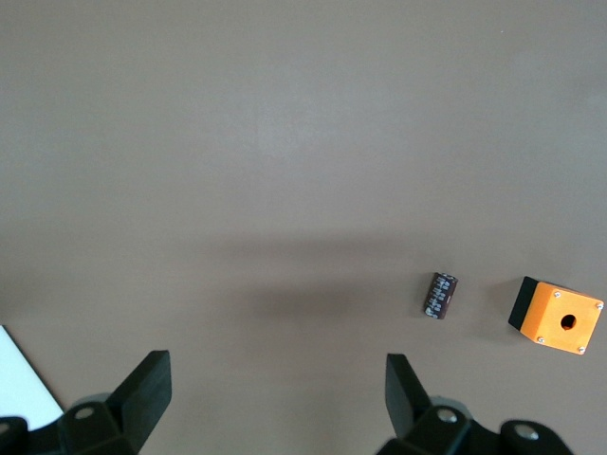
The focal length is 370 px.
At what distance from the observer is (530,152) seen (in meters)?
0.508

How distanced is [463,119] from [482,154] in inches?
2.15

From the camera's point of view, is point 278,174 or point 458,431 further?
point 278,174

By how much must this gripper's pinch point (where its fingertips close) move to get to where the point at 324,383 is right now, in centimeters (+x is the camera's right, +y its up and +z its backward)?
(4.0, -17.5, -39.3)

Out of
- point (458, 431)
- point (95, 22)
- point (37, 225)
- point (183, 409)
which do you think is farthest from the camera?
point (183, 409)

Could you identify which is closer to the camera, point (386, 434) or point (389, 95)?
point (389, 95)

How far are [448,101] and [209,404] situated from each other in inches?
22.18

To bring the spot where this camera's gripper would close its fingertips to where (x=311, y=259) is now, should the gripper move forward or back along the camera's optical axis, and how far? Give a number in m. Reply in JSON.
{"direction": "forward", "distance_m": 0.364}

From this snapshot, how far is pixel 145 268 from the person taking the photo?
1.733 feet

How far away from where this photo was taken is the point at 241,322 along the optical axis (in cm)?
54.1

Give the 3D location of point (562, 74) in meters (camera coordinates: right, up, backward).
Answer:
(0.349, 0.210, -0.493)

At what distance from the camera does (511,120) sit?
50.1cm

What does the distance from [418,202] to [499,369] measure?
289mm

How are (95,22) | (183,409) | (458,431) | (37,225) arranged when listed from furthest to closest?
1. (183,409)
2. (37,225)
3. (95,22)
4. (458,431)

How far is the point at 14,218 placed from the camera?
1.692ft

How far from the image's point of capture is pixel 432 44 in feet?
1.594

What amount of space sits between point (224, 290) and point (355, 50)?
0.379 m

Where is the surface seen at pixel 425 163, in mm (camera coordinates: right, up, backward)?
(166, 91, -509)

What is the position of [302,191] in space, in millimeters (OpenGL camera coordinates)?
(-5, 52, -514)

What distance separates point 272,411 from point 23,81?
1.924ft

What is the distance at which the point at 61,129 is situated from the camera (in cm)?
49.8

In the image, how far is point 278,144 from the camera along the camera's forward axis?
504mm

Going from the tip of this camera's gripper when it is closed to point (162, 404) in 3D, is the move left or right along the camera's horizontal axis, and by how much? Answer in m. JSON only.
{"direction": "left", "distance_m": 0.045}

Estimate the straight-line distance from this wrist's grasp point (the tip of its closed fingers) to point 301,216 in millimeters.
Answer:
363

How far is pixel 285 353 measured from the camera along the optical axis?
0.549 metres

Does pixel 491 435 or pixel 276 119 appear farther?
pixel 276 119

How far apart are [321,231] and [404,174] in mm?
141
